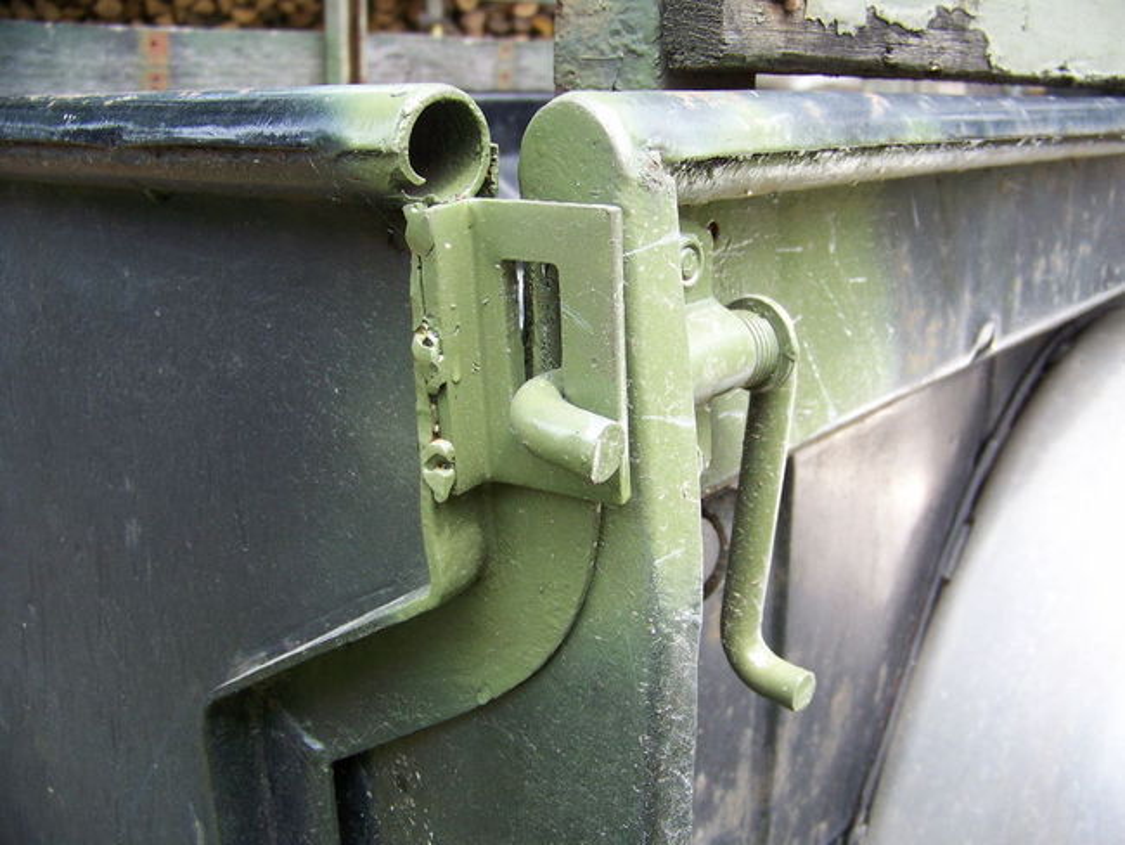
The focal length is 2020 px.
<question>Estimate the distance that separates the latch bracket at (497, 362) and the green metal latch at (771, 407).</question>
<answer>10.9 cm</answer>
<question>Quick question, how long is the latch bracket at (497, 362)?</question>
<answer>8.5 cm</answer>
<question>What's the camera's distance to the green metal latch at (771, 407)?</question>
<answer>66.8 cm</answer>
